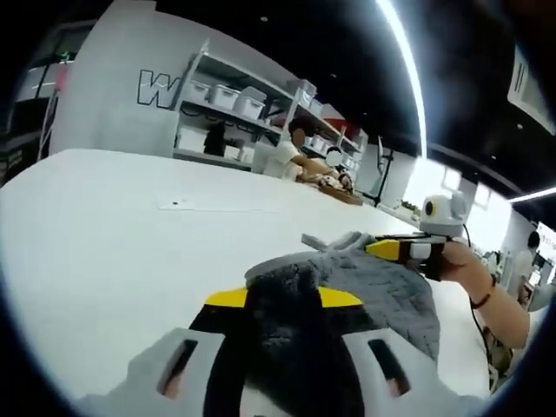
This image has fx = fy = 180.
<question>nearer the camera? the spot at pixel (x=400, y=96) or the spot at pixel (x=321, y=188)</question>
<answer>The spot at pixel (x=321, y=188) is nearer.</answer>
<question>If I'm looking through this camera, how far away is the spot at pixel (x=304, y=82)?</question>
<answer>Somewhere near 2.37m.</answer>
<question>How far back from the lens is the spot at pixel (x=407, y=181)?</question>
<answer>It's roughly 4.59m from the lens.</answer>
